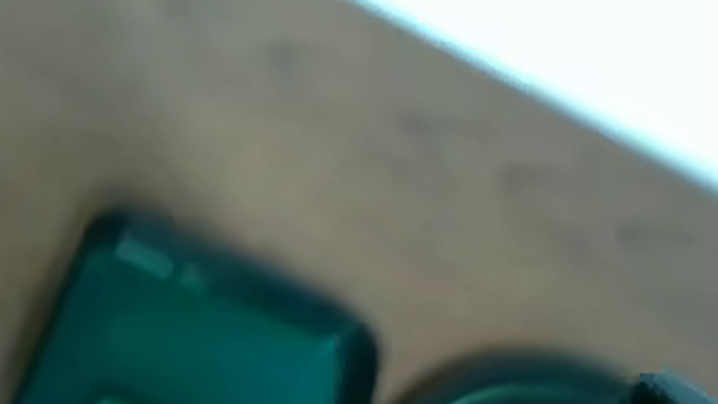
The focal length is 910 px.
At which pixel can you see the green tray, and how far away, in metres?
(262, 374), 0.543 metres

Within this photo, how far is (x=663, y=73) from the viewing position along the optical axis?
730 millimetres

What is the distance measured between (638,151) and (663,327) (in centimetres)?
16.2

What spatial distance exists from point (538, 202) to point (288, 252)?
0.226 metres

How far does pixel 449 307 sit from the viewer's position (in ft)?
2.077

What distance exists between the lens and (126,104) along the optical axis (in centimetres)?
58.1

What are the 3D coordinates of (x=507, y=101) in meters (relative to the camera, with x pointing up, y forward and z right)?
(0.084, 0.756, 0.121)

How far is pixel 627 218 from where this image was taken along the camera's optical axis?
759 mm

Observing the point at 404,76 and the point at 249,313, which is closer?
the point at 249,313

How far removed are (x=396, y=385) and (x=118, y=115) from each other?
0.806ft

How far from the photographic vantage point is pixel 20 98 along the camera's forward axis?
1.790 feet

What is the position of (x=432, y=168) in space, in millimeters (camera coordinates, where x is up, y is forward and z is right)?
(26, 684, 54)

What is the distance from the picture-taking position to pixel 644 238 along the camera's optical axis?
29.80 inches

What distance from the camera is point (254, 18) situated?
2.188ft

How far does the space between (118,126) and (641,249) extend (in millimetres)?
424

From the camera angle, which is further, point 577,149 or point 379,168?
point 577,149

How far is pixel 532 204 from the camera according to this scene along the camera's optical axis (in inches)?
28.11

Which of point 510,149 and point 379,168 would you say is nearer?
point 379,168
